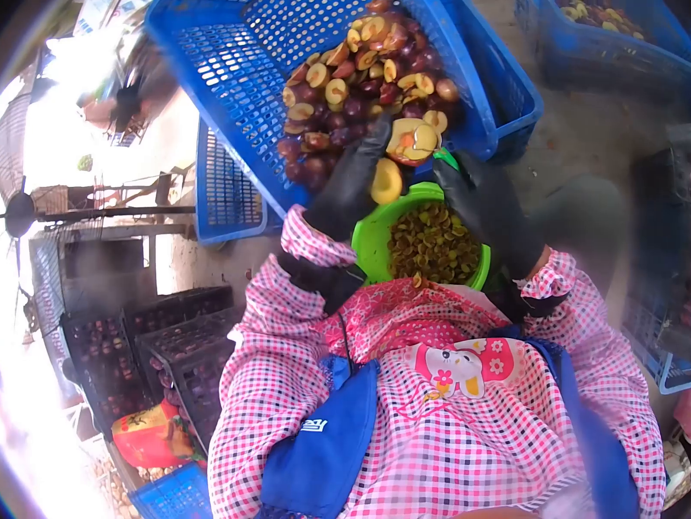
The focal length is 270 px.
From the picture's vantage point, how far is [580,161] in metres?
0.436

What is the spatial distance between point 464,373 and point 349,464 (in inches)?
6.49

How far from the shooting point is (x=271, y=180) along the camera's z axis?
0.474 metres

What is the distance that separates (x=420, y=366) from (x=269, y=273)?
0.214 metres

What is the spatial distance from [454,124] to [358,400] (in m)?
0.436

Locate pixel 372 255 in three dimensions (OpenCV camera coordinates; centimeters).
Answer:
(6.0, -0.8, 59.9)

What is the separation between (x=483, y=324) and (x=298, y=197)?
1.266 feet

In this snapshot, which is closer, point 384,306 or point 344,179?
point 344,179

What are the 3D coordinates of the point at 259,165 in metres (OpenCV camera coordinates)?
(-0.163, -0.176, 0.459)

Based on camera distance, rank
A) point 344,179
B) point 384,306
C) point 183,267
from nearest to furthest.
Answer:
point 344,179 → point 384,306 → point 183,267

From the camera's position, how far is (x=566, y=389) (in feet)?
0.473

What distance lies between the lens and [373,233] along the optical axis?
0.587m

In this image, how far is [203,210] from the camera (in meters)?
0.763

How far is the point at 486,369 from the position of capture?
0.252 m

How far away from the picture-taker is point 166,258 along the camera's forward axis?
1.573 meters

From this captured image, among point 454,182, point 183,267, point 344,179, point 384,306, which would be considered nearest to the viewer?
point 454,182

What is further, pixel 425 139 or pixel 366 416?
pixel 425 139

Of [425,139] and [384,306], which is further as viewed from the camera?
[384,306]

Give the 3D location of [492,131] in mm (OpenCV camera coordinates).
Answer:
(182, -165, 271)

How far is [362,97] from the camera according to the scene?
0.466 m

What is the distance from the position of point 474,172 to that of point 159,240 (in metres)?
2.041

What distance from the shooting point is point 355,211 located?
1.002 ft

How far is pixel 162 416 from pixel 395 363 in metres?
0.808
